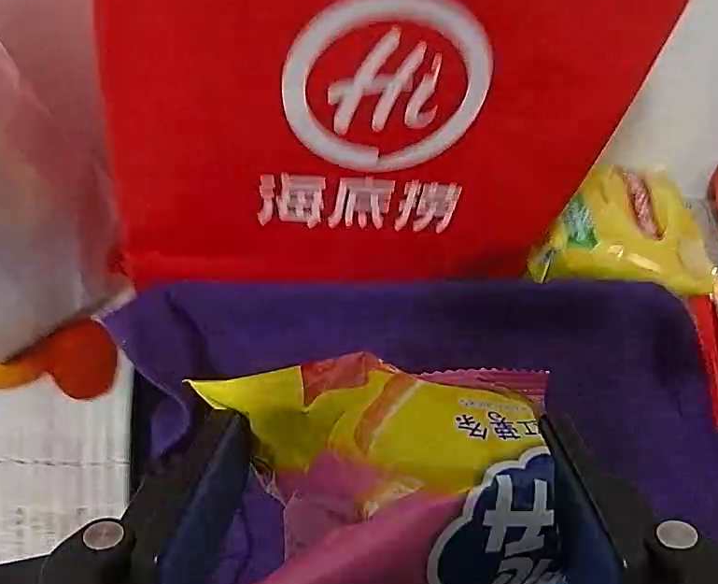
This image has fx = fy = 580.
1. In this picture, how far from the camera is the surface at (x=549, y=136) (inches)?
9.7 in
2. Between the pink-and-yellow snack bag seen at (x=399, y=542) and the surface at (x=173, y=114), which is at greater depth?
The surface at (x=173, y=114)
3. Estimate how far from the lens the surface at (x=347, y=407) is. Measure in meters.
0.102 m
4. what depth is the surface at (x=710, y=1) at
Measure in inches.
12.4 in
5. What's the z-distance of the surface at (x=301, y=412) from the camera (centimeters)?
10.9 cm
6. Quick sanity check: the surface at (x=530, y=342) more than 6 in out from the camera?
Yes
